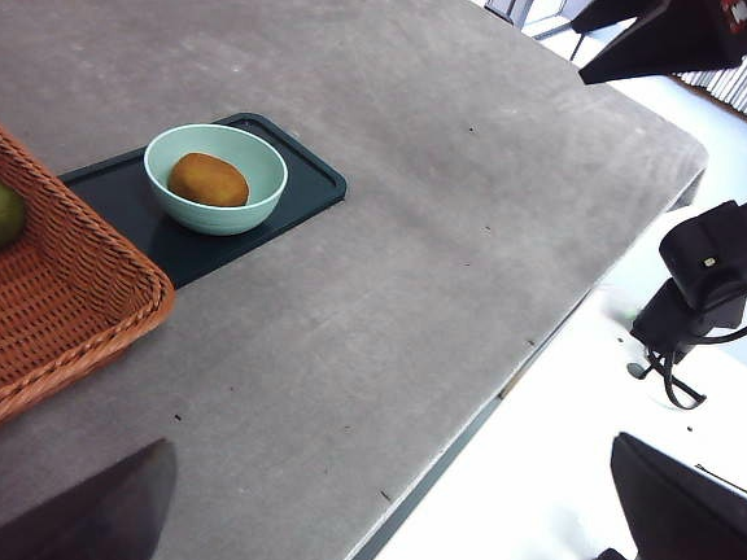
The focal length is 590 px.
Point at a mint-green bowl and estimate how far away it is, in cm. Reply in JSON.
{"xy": [258, 161], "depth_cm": 56.8}
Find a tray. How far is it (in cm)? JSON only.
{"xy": [114, 187], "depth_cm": 55.3}
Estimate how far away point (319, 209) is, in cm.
60.9
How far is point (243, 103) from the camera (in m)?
0.70
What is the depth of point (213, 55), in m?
0.75
